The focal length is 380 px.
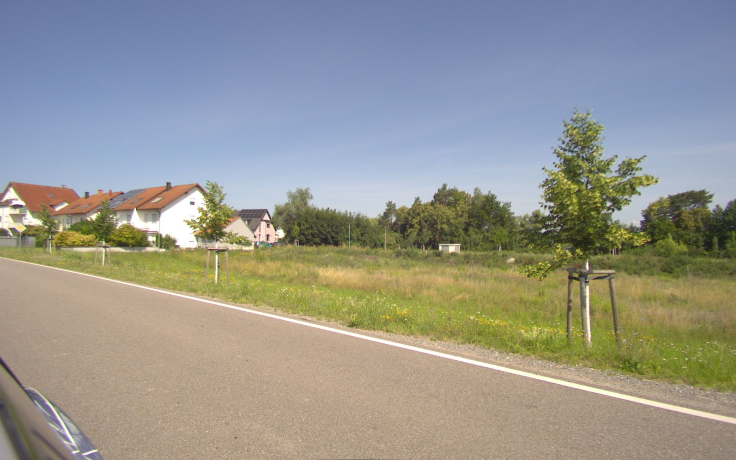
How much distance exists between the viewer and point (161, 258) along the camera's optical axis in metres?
47.3

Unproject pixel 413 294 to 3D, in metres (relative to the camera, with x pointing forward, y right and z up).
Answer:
(26.04, 3.45, -4.37)

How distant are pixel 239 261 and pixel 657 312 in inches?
1600

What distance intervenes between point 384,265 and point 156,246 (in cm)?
3173

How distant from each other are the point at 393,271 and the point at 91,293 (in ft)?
110

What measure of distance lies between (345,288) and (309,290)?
280 cm

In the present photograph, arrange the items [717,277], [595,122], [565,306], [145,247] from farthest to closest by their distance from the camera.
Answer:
[145,247] → [717,277] → [565,306] → [595,122]

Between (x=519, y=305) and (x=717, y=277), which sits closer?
(x=519, y=305)

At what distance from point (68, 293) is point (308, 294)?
17478 millimetres

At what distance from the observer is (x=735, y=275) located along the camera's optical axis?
35527mm

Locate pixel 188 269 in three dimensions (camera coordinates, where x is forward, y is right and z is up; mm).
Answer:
(40331, -18297, -4213)

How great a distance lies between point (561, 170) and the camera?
6.01 metres

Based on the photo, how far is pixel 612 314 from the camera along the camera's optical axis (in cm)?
1865

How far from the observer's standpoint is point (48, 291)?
1091 cm

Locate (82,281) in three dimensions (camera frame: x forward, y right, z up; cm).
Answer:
(1351, -987, -183)

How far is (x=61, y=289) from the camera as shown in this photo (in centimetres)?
1148

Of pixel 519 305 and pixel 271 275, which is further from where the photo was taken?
pixel 271 275

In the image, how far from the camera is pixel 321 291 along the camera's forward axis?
28.5 m

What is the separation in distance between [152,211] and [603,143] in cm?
6318

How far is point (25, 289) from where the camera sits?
11489mm

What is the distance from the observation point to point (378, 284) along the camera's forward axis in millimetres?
29560

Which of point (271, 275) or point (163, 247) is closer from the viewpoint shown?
point (271, 275)

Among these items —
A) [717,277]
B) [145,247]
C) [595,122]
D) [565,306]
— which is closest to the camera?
[595,122]
